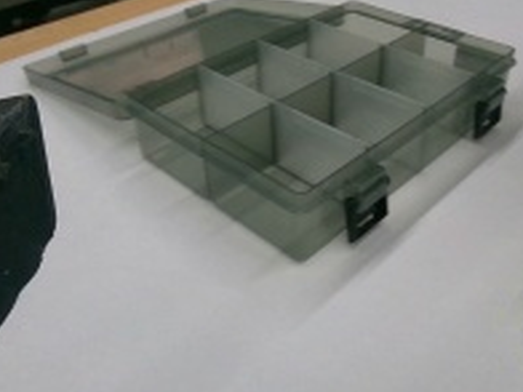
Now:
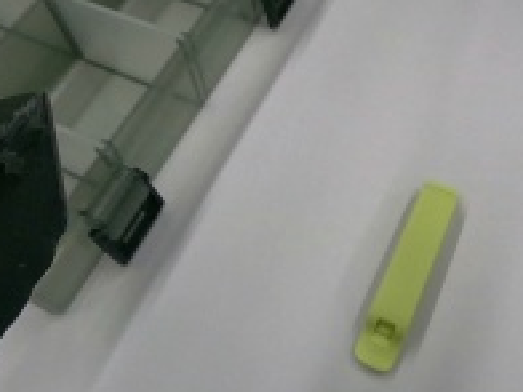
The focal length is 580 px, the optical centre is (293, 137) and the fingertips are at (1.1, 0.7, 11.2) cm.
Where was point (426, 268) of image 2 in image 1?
out of view
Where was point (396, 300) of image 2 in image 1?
out of view
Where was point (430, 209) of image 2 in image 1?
out of view
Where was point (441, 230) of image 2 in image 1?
out of view
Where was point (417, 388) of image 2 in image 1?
out of view
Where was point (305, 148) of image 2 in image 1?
[496, 211]
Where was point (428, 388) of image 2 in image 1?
out of view
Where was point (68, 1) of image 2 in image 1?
[348, 79]
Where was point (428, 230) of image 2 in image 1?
out of view
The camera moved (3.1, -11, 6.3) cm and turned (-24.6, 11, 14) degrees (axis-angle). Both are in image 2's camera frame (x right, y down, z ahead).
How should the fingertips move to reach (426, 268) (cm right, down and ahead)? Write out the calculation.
Same point in image 1: out of view, so can't triangulate
Depth ≈ 18.6 cm
Right of the camera = (x − centre x) × depth ÷ focal length = (426 − 293) × 18.6 ÷ 580 = 4.3 cm
Down from the camera = (y − centre y) × depth ÷ focal length = (268 − 137) × 18.6 ÷ 580 = 4.2 cm
From the fingertips = (right, down, depth) − fingertips = (4.3, 4.2, 18.6) − (1.1, 0.7, 11.2) = (3.2, 3.5, 7.4) cm
Is that point where the fingertips would close? no
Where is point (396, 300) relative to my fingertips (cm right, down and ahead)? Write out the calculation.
Same point in image 1: out of view, so can't triangulate
Depth ≈ 18.1 cm
Right of the camera = (x − centre x) × depth ÷ focal length = (396 − 293) × 18.1 ÷ 580 = 3.2 cm
Down from the camera = (y − centre y) × depth ÷ focal length = (300 − 137) × 18.1 ÷ 580 = 5.1 cm
From the fingertips = (right, down, depth) − fingertips = (3.2, 5.1, 18.1) − (1.1, 0.7, 11.2) = (2.1, 4.4, 6.9) cm
Is that point where the fingertips would close? no
